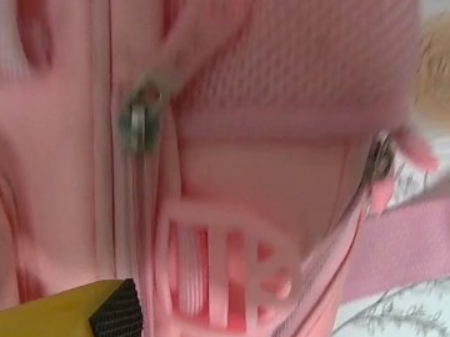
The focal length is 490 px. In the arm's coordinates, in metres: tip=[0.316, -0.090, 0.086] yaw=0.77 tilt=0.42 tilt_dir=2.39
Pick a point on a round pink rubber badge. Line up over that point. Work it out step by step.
Round pink rubber badge: at (230, 265)
Spot straight below the gripper: (307, 262)
Offset right in the image ≈ -0.018 m
Offset up in the image ≈ 0.000 m
Image right, in the arm's axes = (cos(yaw), sin(yaw)) = (cos(0.77), sin(0.77)) = (0.718, 0.696)
Image up, in the arm's axes = (-sin(yaw), cos(yaw)) = (-0.696, 0.718)
Move = offset right · image right + offset up · image up = -0.018 · (0.718, 0.696) + 0.000 · (-0.696, 0.718) = (-0.013, -0.013) m
Target = tip + move = (0.316, -0.090) + (-0.013, -0.013) = (0.303, -0.103) m
Distance to move = √((-0.013)² + (-0.013)²) = 0.018 m
Lined up already (within 0.02 m)? 0.018 < 0.02, so yes
